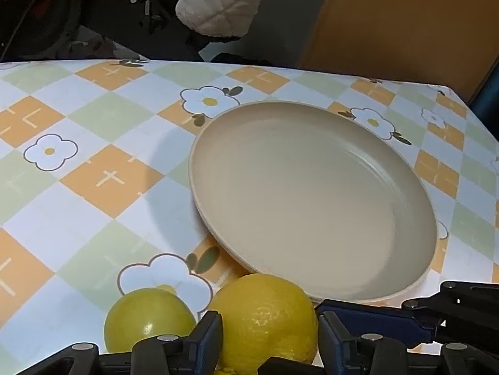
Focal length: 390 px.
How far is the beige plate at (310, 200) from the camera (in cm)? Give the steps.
Real size ≈ 19.3 cm
Edge pixels: (193, 147), (433, 253)
Size in the image = sqrt((433 - 193)^2 + (253 - 147)^2) = 262 px
Depth = focal length * real size / size in the image = 390 * 19.3 / 262 = 28.7 cm
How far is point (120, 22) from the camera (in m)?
0.908
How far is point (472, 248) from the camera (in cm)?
32.9
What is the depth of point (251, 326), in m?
0.162
